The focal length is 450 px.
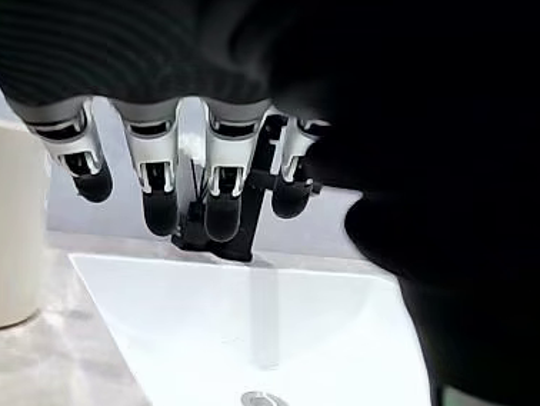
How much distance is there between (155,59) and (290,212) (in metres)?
0.128

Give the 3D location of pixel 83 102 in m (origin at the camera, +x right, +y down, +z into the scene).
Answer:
(-0.040, -0.021, 0.095)

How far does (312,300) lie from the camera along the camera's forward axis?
62.4 centimetres

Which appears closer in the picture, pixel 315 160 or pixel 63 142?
pixel 315 160

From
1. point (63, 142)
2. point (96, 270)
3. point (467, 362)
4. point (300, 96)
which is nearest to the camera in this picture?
point (467, 362)

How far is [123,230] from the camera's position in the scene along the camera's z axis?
1.960ft

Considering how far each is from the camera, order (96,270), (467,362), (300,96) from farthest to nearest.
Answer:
(96,270), (300,96), (467,362)

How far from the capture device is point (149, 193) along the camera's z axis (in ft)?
0.566

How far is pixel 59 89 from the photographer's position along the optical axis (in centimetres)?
7.6

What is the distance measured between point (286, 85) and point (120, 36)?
2.4 cm

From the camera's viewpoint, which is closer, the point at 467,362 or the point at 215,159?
the point at 467,362

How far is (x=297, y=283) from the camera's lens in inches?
24.56

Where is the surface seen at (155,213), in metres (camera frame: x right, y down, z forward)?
(-0.048, 0.004, 0.184)

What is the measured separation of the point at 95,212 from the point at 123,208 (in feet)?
0.129

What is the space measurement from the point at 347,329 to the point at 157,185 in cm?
49.1

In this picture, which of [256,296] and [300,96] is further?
[256,296]

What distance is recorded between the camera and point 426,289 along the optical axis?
0.175 ft

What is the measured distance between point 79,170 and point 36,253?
15.4cm

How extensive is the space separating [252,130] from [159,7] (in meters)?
0.073

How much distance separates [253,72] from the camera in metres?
0.072

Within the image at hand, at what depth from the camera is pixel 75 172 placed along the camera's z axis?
0.154 meters

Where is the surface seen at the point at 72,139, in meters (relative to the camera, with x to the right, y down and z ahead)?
(-0.055, -0.018, 0.124)

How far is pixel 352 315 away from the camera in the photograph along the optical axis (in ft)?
2.116
